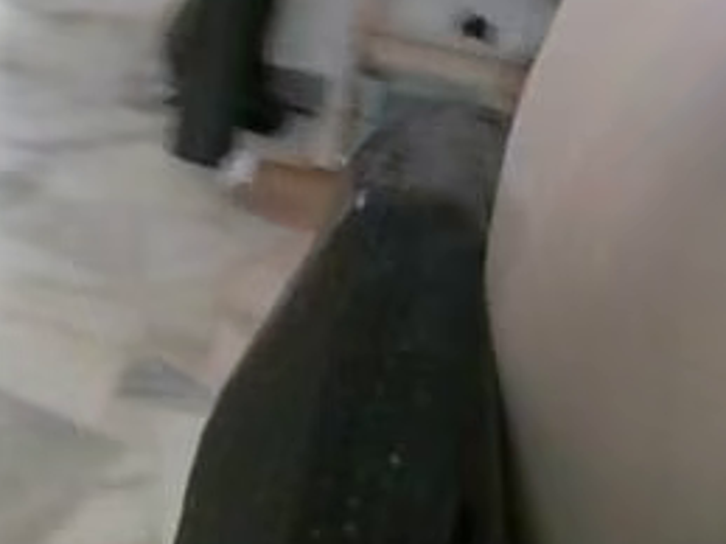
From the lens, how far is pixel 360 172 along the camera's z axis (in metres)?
0.076

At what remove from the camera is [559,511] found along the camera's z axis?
0.215ft

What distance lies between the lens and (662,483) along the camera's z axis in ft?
0.206

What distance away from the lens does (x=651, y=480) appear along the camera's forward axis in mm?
63

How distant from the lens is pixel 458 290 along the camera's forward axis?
2.57 inches

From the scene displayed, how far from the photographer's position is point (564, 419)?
63mm

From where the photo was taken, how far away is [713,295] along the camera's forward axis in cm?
5.8
